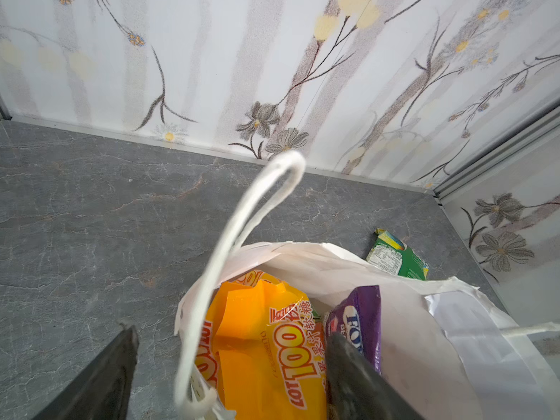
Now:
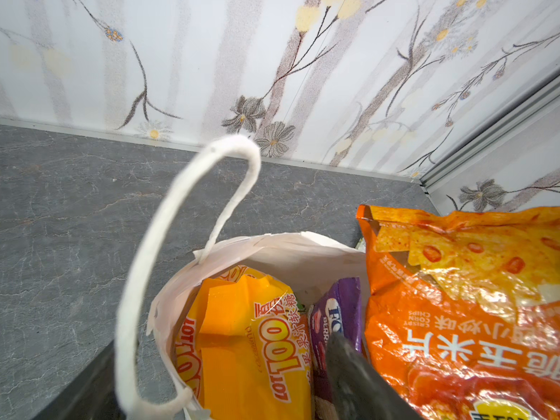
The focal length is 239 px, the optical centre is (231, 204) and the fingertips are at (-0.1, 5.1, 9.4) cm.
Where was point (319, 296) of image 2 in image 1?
[335, 304]
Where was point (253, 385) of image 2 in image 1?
[269, 390]
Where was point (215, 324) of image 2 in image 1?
[232, 327]
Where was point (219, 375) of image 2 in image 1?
[236, 378]
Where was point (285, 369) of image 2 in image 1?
[300, 376]
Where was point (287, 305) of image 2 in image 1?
[303, 312]
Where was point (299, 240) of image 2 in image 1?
[319, 250]
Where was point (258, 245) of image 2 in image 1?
[277, 251]
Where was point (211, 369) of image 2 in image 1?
[229, 371]
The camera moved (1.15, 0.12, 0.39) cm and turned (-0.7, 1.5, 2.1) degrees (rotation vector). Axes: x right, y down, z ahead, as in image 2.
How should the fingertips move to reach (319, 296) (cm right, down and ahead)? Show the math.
Match in image 1: (335, 304)
Lens distortion: small, but non-square pixels can throw off triangulation
Depth by eye ≈ 21.7 cm
Right of the camera ≈ 8.0 cm
Down from the camera ≈ 7.8 cm
Offset = (right, down, depth) − fingertips = (8.0, 7.8, 21.7) − (-0.1, 5.1, 9.4) = (8.1, 2.7, 12.3) cm
If I closed now, would that point be between the fingertips? no
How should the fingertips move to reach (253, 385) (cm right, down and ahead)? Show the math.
Match in image 1: (269, 390)
Lens distortion: small
With the camera's turn undone = (269, 390) rotated by (0.7, -1.5, -2.1) degrees = (269, 383)
Disparity in x = 269 − 253 = 16 px
Pixels from centre = 269 − 231 = 38 px
Depth = (focal length × move right − pixels from centre × move ahead) ÷ disparity = (239 × 1.15 − 38 × 0.39) ÷ 16 = (274.85 − 14.82) ÷ 16 = 260.03 ÷ 16 = 16.3 cm
Right of the camera ≈ 1.5 cm
Down from the camera ≈ 11.6 cm
Offset = (right, down, depth) − fingertips = (1.5, 11.6, 16.3) − (-0.1, 5.1, 9.4) = (1.6, 6.5, 6.9) cm
If I closed now, would that point be between the fingertips? no
